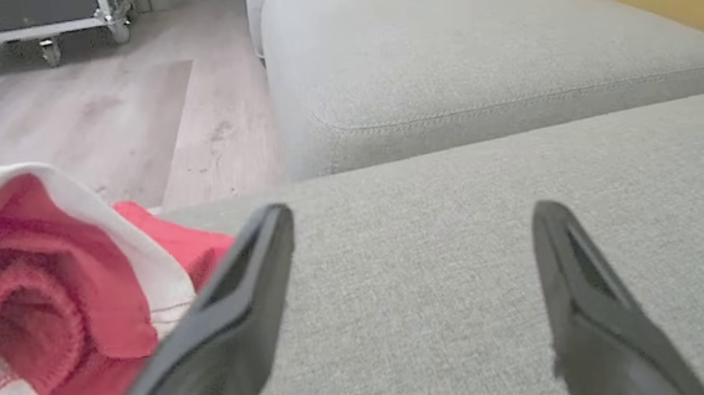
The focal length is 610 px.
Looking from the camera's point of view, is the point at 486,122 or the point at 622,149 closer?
the point at 622,149

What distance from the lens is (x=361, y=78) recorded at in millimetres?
699

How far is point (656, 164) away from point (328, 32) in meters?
0.623

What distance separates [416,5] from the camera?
3.151 ft

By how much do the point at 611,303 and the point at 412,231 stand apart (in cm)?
26.0

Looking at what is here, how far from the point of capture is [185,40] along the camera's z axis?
8.648 feet

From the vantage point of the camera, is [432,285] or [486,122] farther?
[486,122]

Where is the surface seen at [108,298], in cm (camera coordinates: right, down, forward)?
(-9.2, 3.9, 24.2)

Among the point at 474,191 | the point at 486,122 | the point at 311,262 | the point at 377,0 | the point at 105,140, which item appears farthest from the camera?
the point at 105,140

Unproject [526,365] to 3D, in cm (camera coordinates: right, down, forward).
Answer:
(7.0, 6.7, 23.8)

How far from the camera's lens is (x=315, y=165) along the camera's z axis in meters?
0.657

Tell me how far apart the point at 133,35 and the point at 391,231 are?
2.815 m

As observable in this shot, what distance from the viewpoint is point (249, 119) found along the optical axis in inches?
65.51

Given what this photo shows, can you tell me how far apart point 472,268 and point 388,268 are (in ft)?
0.139

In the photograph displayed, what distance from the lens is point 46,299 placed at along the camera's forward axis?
24.0 cm

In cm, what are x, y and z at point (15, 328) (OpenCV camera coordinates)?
(-12.7, 5.0, 24.3)

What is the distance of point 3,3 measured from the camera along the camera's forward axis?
7.706ft

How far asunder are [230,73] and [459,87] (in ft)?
5.022

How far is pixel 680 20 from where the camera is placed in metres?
0.853

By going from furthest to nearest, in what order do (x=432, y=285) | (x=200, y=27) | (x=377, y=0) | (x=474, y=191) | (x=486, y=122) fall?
(x=200, y=27), (x=377, y=0), (x=486, y=122), (x=474, y=191), (x=432, y=285)

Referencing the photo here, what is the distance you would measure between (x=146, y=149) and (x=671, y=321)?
147.6cm

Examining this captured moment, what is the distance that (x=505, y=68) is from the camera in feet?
2.195

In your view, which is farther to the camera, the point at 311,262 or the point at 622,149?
the point at 622,149
